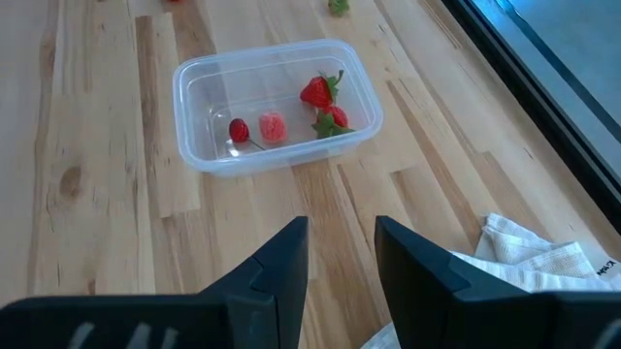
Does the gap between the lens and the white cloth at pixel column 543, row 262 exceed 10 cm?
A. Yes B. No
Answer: A. Yes
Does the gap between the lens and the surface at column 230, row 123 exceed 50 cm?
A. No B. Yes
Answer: A. No
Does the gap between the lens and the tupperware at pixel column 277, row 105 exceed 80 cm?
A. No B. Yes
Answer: A. No
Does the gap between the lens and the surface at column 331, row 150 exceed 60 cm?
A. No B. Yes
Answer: A. No
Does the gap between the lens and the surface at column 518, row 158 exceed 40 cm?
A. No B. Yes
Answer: A. No
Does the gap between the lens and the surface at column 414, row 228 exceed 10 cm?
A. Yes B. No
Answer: A. Yes
